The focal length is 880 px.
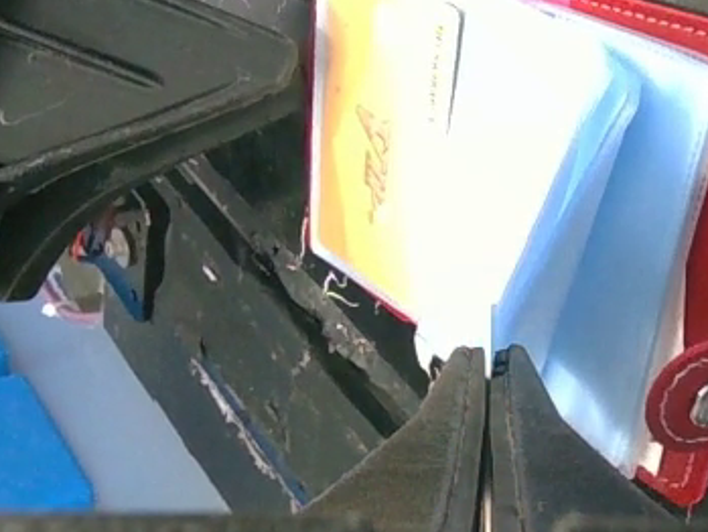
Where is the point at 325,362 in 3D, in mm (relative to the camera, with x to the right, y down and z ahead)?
(-9, 35, 326)

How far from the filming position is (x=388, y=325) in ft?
0.921

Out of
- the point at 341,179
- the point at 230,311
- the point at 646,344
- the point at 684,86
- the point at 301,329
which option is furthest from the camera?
the point at 230,311

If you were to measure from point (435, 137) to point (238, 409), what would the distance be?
0.667 ft

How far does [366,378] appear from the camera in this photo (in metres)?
0.302

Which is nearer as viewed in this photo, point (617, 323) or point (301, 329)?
point (617, 323)

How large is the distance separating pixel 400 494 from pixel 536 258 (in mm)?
112

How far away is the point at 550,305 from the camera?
0.192 m

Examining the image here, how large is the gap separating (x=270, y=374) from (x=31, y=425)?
1.105 feet

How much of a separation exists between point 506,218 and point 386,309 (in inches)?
3.29

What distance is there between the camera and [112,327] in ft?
1.623

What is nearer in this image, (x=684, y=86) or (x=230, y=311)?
(x=684, y=86)

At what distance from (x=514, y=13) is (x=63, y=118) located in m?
0.121

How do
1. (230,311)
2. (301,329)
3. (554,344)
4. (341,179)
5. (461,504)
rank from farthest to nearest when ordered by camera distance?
(230,311), (301,329), (341,179), (554,344), (461,504)

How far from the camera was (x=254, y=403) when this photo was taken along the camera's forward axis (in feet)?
1.241

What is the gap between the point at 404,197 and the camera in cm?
23.7

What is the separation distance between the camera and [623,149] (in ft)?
0.565

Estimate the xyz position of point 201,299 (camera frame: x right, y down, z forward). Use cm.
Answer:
(-6.4, 1.4, 39.9)

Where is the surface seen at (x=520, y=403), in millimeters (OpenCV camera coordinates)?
(21, 17, 110)

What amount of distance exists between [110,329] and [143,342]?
46mm

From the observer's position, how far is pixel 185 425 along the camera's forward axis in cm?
43.6

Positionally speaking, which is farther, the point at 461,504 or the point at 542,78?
the point at 542,78

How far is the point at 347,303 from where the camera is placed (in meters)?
0.299
